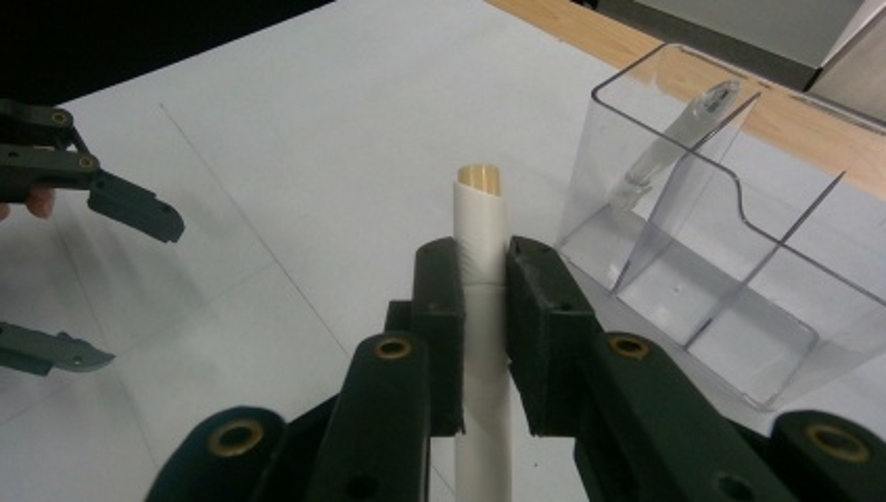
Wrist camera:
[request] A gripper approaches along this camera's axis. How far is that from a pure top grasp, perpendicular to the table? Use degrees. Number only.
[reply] 36
